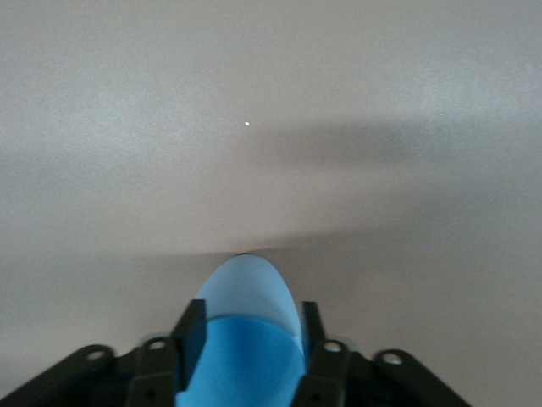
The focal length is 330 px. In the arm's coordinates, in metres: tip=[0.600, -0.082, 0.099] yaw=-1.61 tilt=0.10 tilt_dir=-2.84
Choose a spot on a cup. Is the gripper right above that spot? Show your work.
Cup: pixel (246, 331)
Where the gripper would land: (253, 331)
Offset right in the picture ≈ -0.002 m
Offset up in the picture ≈ 0.003 m
Picture right, in the arm's axes = (cos(yaw), sin(yaw)) = (cos(-1.61), sin(-1.61)) = (-0.039, -0.999)
Picture up, in the arm's axes = (-sin(yaw), cos(yaw)) = (0.999, -0.039)
Move = offset right · picture right + offset up · picture up = -0.002 · (-0.039, -0.999) + 0.003 · (0.999, -0.039) = (0.003, 0.002) m
New position = tip + move = (0.600, -0.082) + (0.003, 0.002) = (0.603, -0.080) m
Distance to move = √(0.003² + 0.002²) = 0.004 m
Lined up (within 0.02 m)? 0.004 < 0.02, so yes
